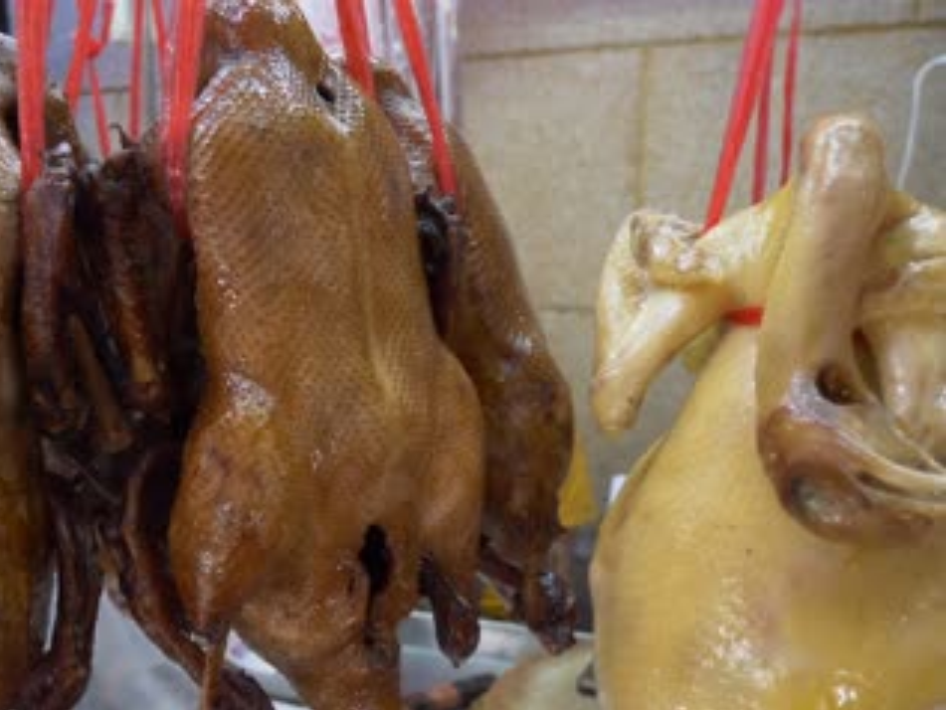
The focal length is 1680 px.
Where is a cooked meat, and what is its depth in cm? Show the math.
Position in the image: (493, 371)
Edge pixels: (392, 73), (565, 645)
Span in pixels = √((565 − 392)² + (645 − 73)²) = 598 px
Real span ≈ 34.0 cm
Distance = focal length × real span ÷ span in pixels = 1680 × 34.0 ÷ 598 = 95.5 cm
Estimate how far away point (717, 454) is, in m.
0.91
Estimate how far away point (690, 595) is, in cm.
89.6
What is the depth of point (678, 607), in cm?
89.8
